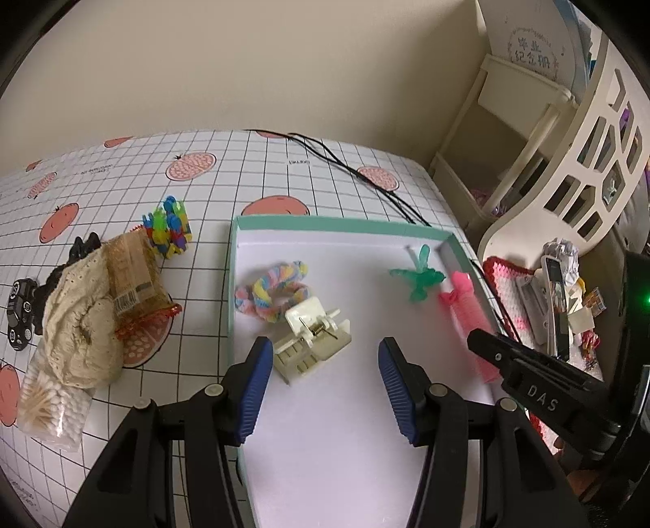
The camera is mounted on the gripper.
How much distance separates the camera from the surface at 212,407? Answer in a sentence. From the viewpoint of this photo, the surface at 212,407 is 0.066 m away.
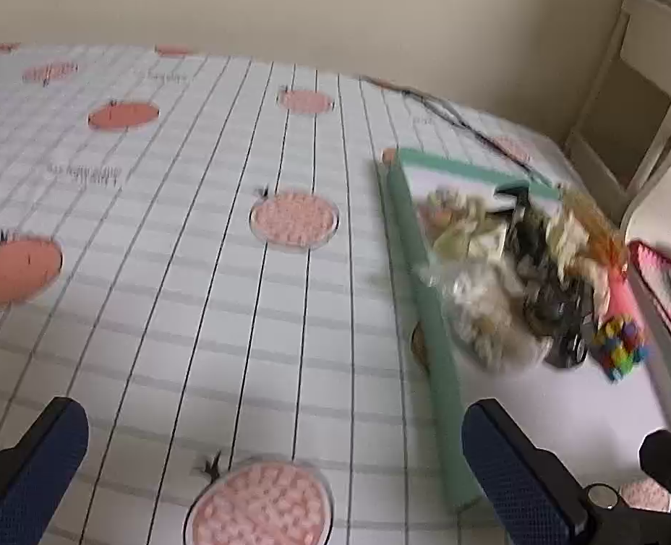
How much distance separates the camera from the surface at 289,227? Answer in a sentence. From the viewpoint of this photo, the surface at 289,227 is 0.312 m away.
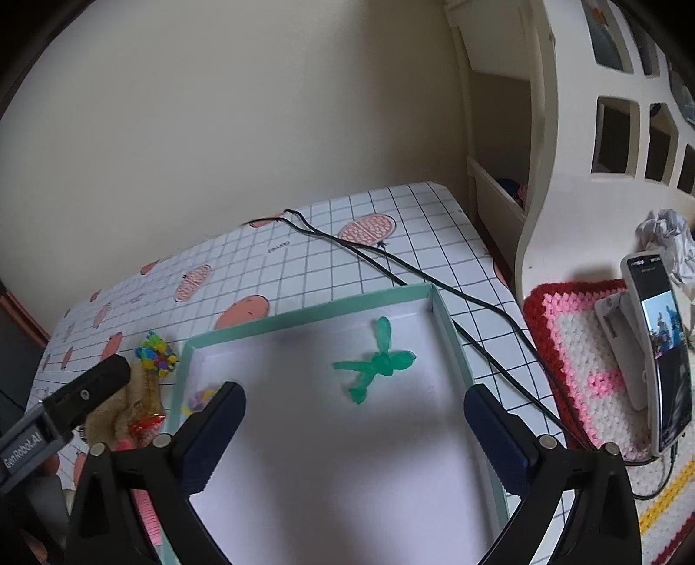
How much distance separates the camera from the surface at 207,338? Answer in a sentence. From the viewpoint of this photo, the surface at 207,338 is 0.219 m away.
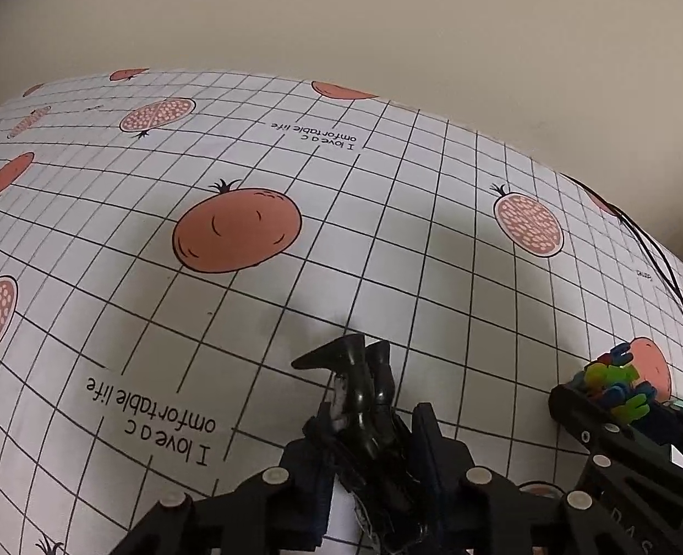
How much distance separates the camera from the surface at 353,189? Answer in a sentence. From the viewpoint of this photo, the surface at 353,189 is 0.204 m away.
